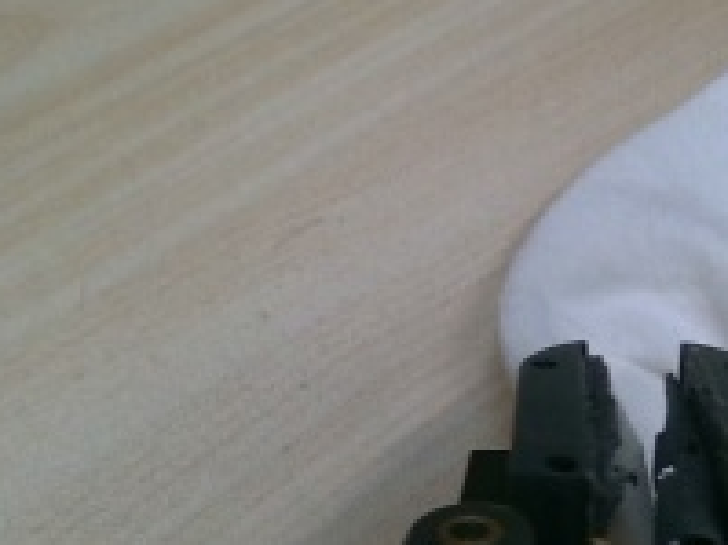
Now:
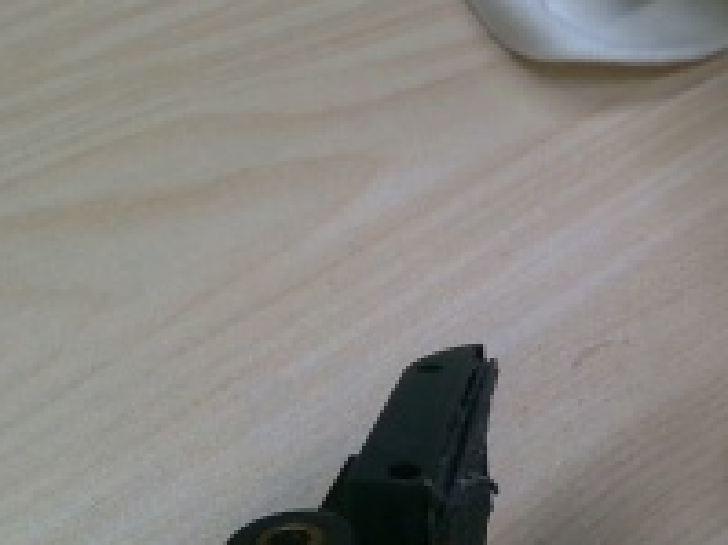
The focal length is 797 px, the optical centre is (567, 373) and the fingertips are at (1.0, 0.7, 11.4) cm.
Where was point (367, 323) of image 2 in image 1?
[21, 208]
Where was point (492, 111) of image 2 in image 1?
out of view
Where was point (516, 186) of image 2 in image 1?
[226, 47]
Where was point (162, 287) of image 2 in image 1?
out of view
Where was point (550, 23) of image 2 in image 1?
out of view
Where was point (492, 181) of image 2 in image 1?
[196, 42]
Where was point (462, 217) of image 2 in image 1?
[154, 85]
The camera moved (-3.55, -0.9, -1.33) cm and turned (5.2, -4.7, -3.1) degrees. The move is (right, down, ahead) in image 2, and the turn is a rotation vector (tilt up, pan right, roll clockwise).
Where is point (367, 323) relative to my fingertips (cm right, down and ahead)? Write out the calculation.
Same point in image 1: (21, 208)
Lens distortion: small
Without the rotation = (21, 208) rotated by (-5.2, 4.7, 3.1) degrees = (127, 263)
Shift in x = 127 - 367 = -240 px
Pixels from centre = 127 - 567 = -440 px
Depth = (focal length × move right - pixels from centre × move ahead) / shift = (797 × (-3.55) - (-440) × (-1.33)) / (-240) = (-2829.35 - 585.2) / (-240) = -3414.55 / (-240) = 14.2 cm
Right of the camera = (x - centre x) × depth / focal length = (367 - 567) × 14.2 / 797 = -3.6 cm
Down from the camera = (y - centre y) × depth / focal length = (323 - 373) × 14.2 / 797 = -0.9 cm
Offset = (right, down, depth) - fingertips = (-3.6, -0.9, 14.2) - (1.0, 0.7, 11.4) = (-4.6, -1.6, 2.8) cm
Between the fingers? no
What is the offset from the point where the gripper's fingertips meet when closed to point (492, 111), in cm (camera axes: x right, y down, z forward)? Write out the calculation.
Same point in image 1: out of view, so can't triangulate
Depth by eye ≈ 17.1 cm
Right of the camera = (x - centre x) × depth / focal length = (492 - 567) × 17.1 / 797 = -1.6 cm
Down from the camera = (y - centre y) × depth / focal length = (111 - 373) × 17.1 / 797 = -5.6 cm
Offset = (right, down, depth) - fingertips = (-1.6, -5.6, 17.1) - (1.0, 0.7, 11.4) = (-2.6, -6.3, 5.7) cm
Between the fingers? no
